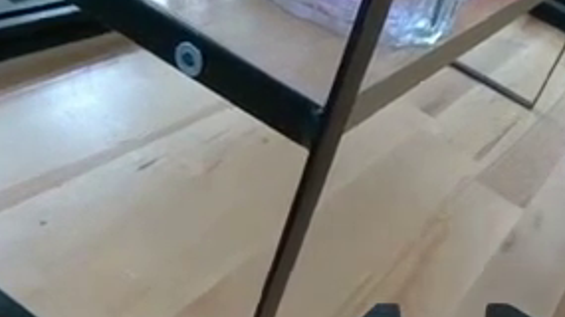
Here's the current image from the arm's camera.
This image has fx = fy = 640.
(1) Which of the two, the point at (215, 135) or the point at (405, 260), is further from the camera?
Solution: The point at (215, 135).
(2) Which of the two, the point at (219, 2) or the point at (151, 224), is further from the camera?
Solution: The point at (151, 224).
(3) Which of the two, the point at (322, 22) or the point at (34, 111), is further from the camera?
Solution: The point at (34, 111).
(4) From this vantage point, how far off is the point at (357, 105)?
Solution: 14.6 centimetres.
